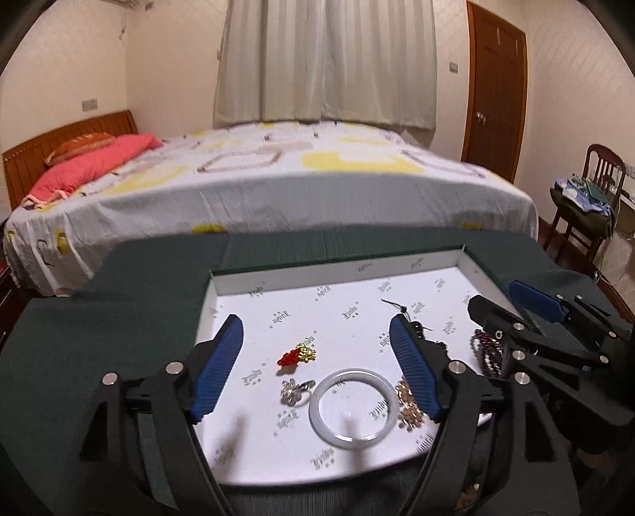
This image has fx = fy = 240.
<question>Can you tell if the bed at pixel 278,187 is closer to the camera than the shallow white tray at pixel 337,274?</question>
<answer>no</answer>
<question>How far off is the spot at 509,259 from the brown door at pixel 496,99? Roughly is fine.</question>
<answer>224cm</answer>
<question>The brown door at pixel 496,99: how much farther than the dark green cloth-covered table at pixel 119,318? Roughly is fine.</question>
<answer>121cm</answer>
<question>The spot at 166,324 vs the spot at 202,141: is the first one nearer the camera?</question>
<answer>yes</answer>
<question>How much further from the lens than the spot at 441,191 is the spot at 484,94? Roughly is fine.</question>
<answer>97cm</answer>
